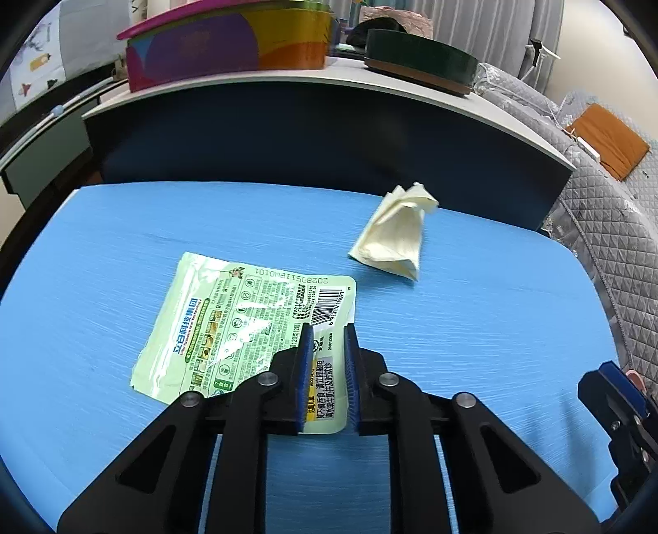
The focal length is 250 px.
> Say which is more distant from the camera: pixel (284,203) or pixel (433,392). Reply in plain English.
I'd go with pixel (284,203).
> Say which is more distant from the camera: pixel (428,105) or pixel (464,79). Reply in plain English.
I'd go with pixel (464,79).
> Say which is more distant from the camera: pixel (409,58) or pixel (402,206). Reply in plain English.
I'd go with pixel (409,58).
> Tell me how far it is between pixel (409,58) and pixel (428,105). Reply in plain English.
Straight line: 0.098 m.
